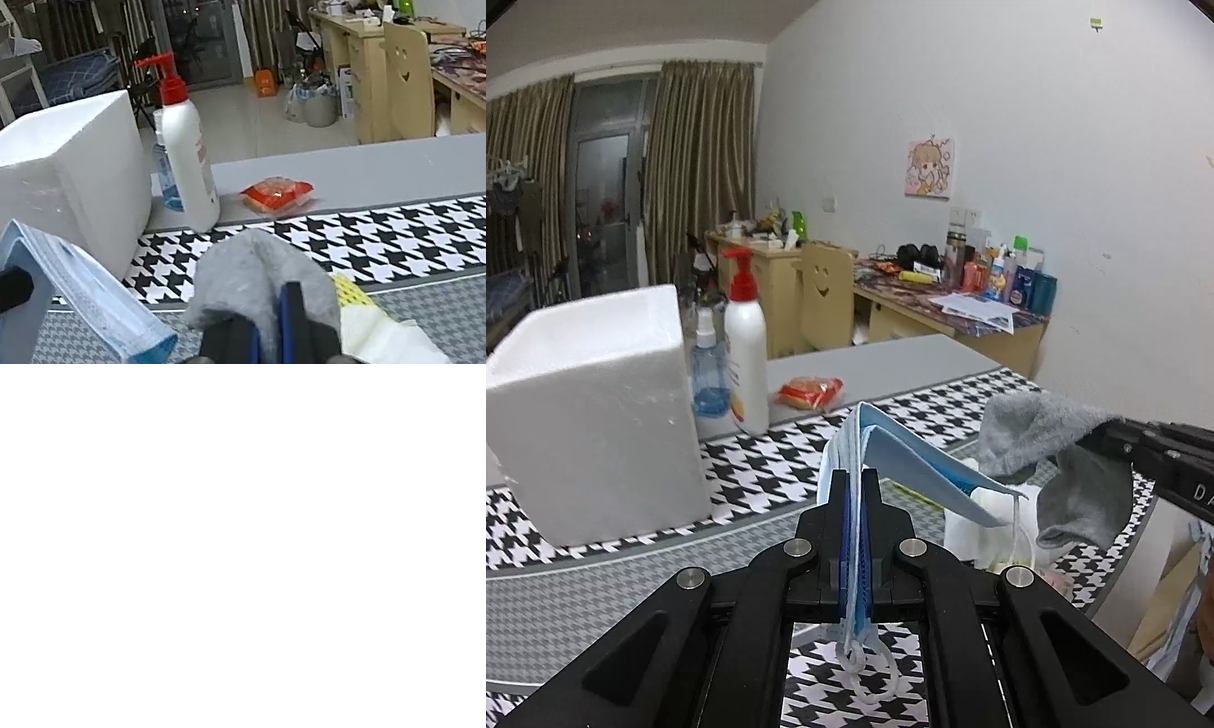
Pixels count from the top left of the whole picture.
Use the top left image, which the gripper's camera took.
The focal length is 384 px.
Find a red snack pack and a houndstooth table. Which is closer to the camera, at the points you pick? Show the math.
Red snack pack: at (278, 192), depth ~ 43.6 cm
Houndstooth table: at (455, 230), depth ~ 36.7 cm
Depths: 36.7 < 43.6
Closer: houndstooth table
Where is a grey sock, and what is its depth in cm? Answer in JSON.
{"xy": [261, 280], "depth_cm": 11.2}
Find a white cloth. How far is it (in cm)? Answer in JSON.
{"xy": [398, 348], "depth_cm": 23.8}
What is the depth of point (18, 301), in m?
0.153
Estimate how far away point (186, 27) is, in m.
3.674
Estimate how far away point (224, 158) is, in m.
2.403
